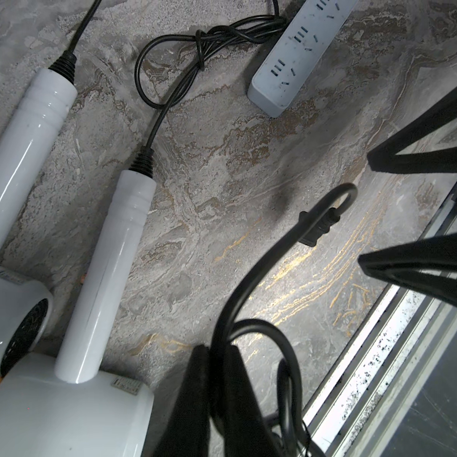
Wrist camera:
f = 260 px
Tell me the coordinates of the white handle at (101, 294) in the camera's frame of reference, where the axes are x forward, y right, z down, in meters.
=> (0.210, -0.096, 0.060)
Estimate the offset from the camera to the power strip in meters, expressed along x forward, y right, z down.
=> (0.253, 0.072, -0.143)
